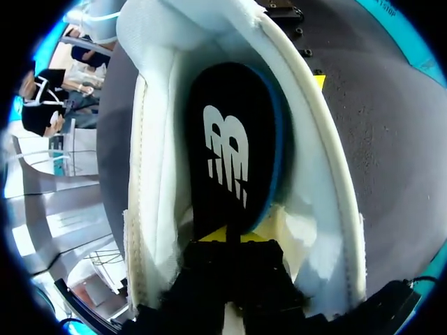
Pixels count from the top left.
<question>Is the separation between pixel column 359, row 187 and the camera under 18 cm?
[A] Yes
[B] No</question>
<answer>[A] Yes</answer>
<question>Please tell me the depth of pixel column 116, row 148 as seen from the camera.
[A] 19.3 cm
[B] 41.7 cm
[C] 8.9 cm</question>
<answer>[A] 19.3 cm</answer>
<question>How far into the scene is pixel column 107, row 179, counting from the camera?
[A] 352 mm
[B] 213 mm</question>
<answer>[B] 213 mm</answer>
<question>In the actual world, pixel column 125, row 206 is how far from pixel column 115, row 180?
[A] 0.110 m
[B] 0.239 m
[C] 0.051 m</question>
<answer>[C] 0.051 m</answer>
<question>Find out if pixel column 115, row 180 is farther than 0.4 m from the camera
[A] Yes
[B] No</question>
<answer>[B] No</answer>
